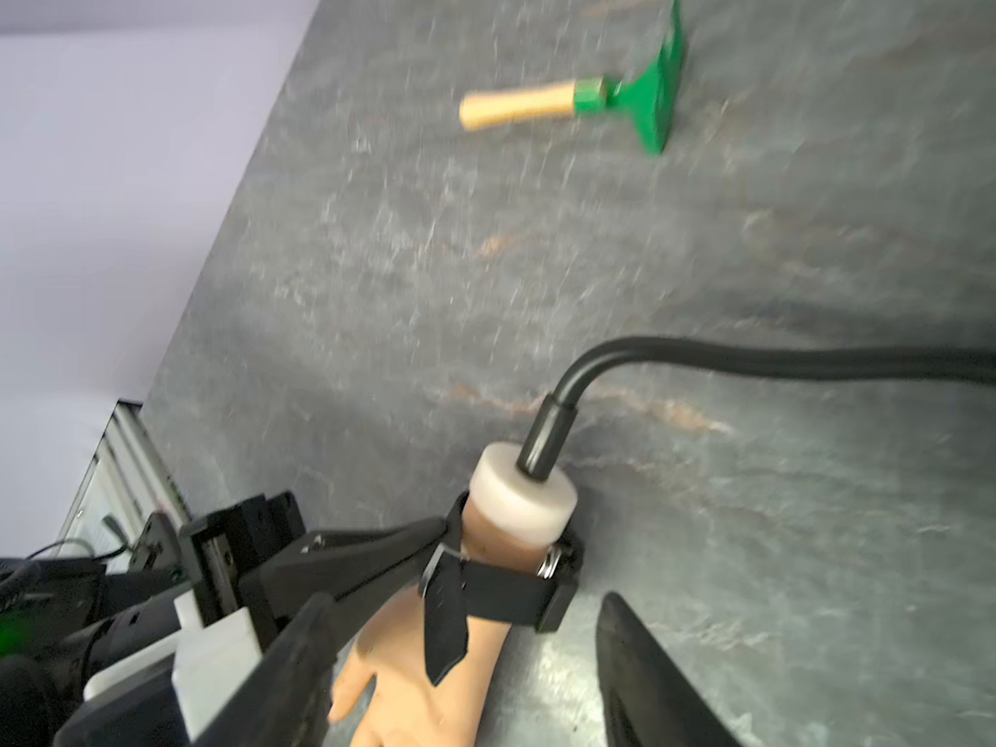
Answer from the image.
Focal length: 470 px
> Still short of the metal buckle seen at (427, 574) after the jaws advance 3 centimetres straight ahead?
Yes
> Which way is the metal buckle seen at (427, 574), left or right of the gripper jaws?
left
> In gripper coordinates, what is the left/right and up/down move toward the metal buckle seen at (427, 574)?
1.5 centimetres to the left, 6.9 centimetres down
